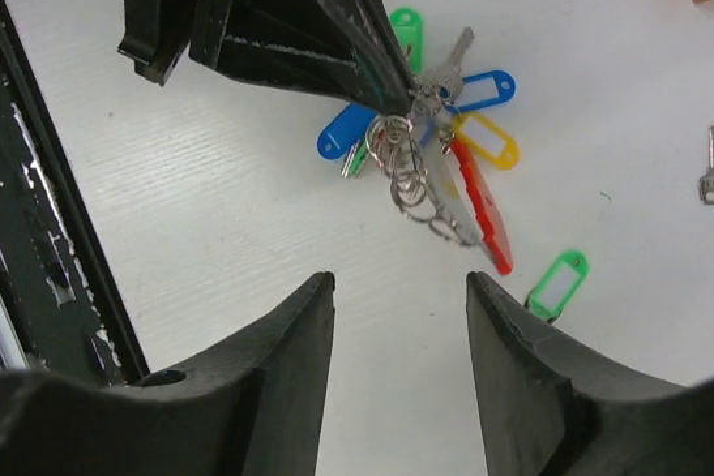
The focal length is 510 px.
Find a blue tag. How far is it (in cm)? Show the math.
Pixel: (492, 88)
Edge pixels: (459, 96), (515, 83)
Span in the image = √((515 - 459)² + (96 - 83)²) = 57 px
True span ≈ 3.7 cm
Depth = focal length · true span / span in the image = 510 · 3.7 / 57 = 33.1 cm
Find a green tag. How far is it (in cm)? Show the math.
Pixel: (405, 22)
Edge pixels: (401, 8), (422, 62)
Span in the image = √((422 - 401)² + (62 - 8)²) = 58 px
True span ≈ 3.7 cm
Depth = focal length · true span / span in the image = 510 · 3.7 / 58 = 32.5 cm
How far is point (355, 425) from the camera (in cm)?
31.4
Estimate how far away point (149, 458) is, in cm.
4.9
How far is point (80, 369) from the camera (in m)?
0.298
